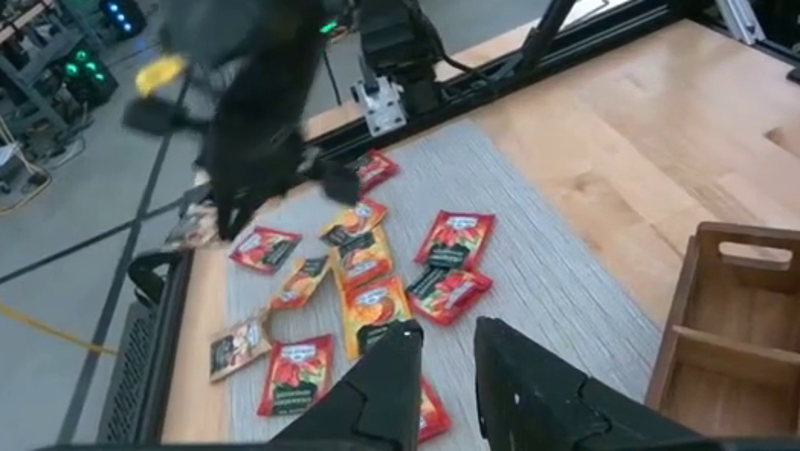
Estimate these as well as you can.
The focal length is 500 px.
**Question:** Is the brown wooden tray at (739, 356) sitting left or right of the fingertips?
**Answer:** Hmm, right.

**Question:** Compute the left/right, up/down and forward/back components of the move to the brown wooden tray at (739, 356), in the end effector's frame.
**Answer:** You'd move 19.6 cm right, 10.8 cm down and 15.8 cm forward.

